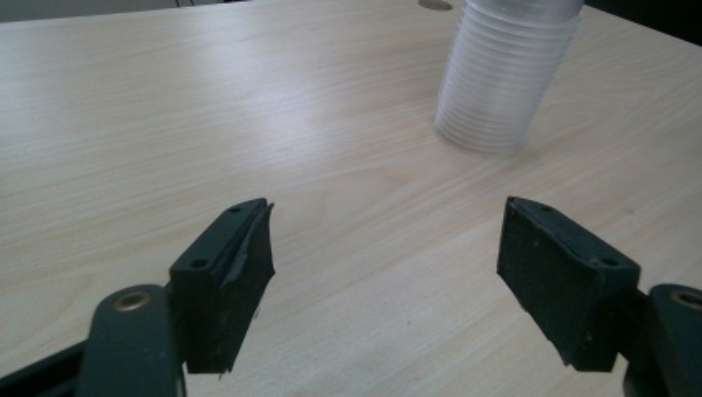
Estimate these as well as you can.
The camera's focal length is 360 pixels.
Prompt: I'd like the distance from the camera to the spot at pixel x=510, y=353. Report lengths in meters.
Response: Approximately 0.162 m

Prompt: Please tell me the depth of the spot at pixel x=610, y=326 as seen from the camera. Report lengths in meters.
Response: Approximately 0.069 m

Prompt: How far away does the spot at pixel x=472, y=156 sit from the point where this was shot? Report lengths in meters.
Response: Approximately 0.261 m

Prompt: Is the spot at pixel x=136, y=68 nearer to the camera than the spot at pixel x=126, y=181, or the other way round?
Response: The spot at pixel x=126, y=181

